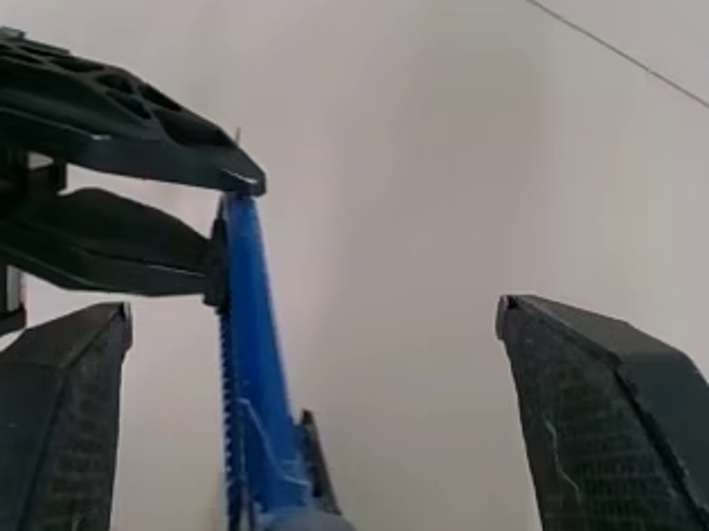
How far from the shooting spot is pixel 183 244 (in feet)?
0.650

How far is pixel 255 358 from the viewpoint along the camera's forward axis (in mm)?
119

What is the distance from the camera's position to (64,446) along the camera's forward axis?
0.070m

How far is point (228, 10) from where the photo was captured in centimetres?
44.6

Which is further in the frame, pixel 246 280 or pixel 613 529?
pixel 246 280

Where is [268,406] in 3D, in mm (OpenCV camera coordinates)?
(-10, 17, 107)

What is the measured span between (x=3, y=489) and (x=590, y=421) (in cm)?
4.9

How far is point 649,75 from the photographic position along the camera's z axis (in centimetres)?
34.9

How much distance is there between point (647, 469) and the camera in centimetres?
7.0

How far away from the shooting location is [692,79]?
34.2cm

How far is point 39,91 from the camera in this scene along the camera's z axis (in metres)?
0.183

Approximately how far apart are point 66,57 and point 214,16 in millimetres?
266

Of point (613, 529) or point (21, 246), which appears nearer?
point (613, 529)

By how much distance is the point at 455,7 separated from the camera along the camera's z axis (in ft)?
1.315

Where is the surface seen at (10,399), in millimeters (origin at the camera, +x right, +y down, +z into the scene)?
(-28, 11, 72)

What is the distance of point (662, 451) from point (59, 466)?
0.046m

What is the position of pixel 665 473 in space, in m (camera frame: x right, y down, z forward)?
(0.022, 0.015, 0.068)

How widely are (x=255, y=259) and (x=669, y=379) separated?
8.7cm

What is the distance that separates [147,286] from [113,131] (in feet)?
0.120

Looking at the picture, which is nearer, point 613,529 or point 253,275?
point 613,529
